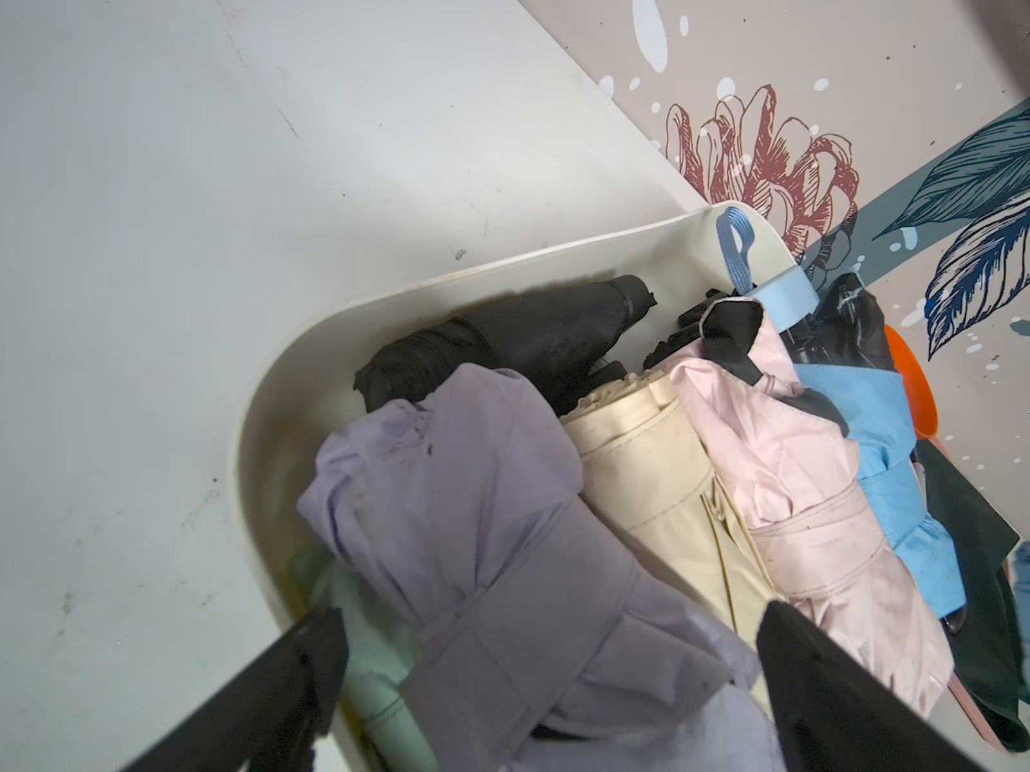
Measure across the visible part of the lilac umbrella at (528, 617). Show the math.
Physical size: about 6.9 cm
Edges: (401, 687), (635, 559)
Size in the image = sqrt((635 - 401)^2 + (687 - 559)^2) = 267 px
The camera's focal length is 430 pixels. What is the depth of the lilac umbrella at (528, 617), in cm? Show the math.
Distance from the camera = focal length * physical size / size in the image = 430 * 6.9 / 267 = 11.1 cm
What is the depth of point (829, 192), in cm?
46.8
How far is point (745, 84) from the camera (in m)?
0.426
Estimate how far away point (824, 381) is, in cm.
21.3
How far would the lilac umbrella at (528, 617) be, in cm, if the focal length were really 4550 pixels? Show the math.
Distance from the camera = focal length * physical size / size in the image = 4550 * 6.9 / 267 = 117.6 cm
